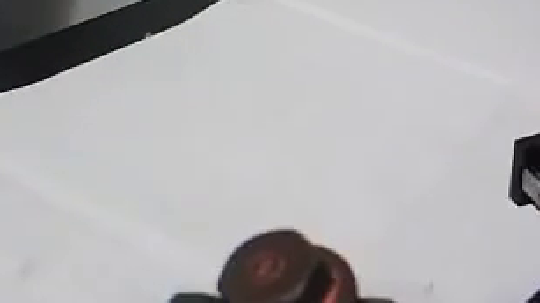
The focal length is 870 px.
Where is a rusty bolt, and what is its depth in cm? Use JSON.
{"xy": [287, 289], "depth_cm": 10.9}
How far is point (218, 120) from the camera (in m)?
0.639
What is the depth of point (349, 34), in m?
0.808
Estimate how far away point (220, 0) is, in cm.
84.3
